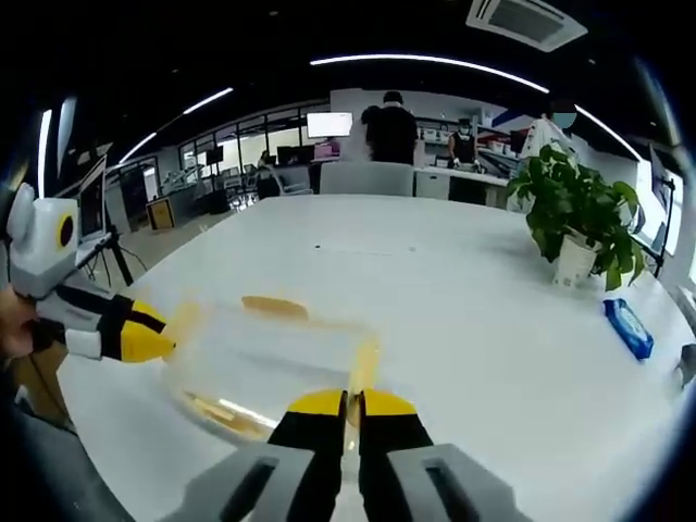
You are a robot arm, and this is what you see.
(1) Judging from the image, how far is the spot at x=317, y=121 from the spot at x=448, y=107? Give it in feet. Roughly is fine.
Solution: 10 ft
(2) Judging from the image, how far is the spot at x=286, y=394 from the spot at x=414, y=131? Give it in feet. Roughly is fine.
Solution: 8 ft
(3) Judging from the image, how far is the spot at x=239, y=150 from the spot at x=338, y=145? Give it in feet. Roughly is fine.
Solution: 11 ft
